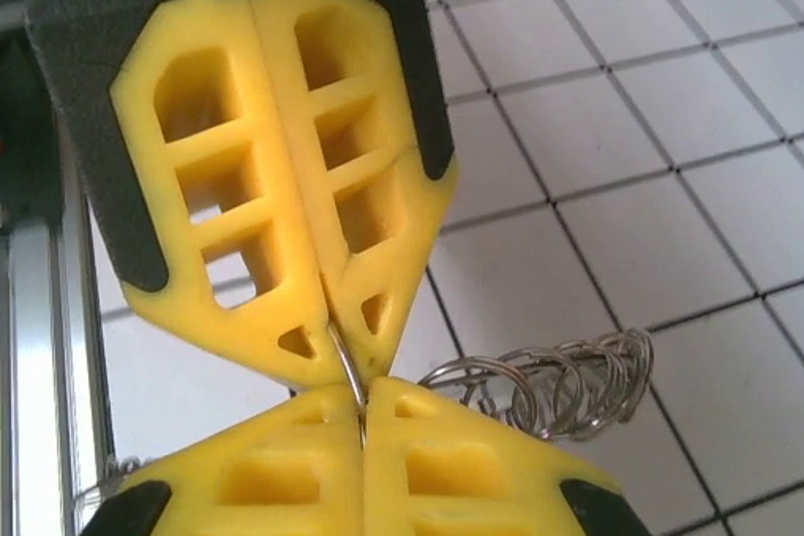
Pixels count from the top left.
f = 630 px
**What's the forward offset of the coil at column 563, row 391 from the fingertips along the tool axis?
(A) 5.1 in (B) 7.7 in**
B

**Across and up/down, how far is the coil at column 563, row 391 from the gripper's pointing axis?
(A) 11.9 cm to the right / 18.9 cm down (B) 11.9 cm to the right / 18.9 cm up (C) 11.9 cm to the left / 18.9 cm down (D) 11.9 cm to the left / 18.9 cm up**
A

